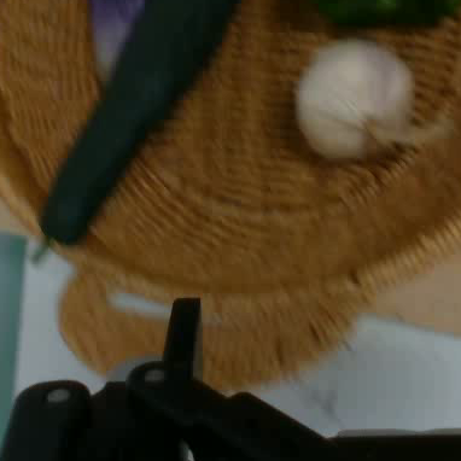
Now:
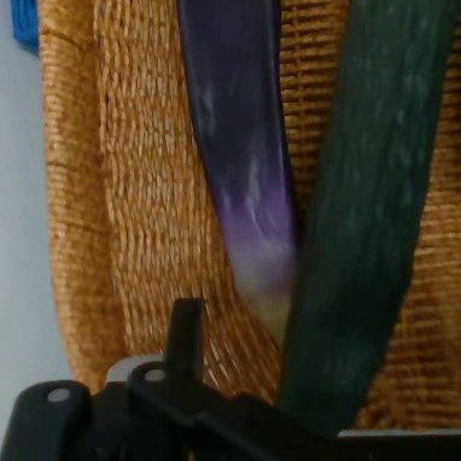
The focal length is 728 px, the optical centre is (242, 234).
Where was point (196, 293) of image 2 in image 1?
[64, 66]
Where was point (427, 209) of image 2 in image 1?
[252, 31]
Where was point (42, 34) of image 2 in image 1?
out of view
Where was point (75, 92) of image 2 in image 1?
out of view
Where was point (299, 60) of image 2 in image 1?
out of view
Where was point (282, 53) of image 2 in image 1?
out of view
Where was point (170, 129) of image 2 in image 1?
out of view
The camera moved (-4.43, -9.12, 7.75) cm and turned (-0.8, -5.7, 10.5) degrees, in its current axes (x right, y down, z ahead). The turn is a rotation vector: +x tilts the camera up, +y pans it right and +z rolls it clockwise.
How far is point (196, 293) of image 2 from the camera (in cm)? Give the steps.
In image 1: (64, 66)
Lens distortion: small
Corrected for the turn = (64, 66) rotated by (0.8, 5.7, -10.5) degrees = (111, 87)
Parallax in y = 87 - 293 = -206 px
Pixels from centre = 87 - 234 = -147 px
Depth = (focal length * move down - pixels from centre * move ahead) / parallax = (728 * (-9.12) - (-147) * 7.75) / (-206) = (-6639.36 - (-1139.25)) / (-206) = -5500.11 / (-206) = 26.7 cm
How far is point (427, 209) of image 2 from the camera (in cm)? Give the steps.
In image 1: (252, 31)
Lens distortion: small
Corrected for the turn = (252, 31) rotated by (0.8, 5.7, -10.5) degrees = (286, 14)
Parallax in y = 14 - 209 = -195 px
Pixels from centre = 14 - 234 = -220 px
Depth = (focal length * move down - pixels from centre * move ahead) / parallax = (728 * (-9.12) - (-220) * 7.75) / (-195) = (-6639.36 - (-1705)) / (-195) = -4934.36 / (-195) = 25.3 cm
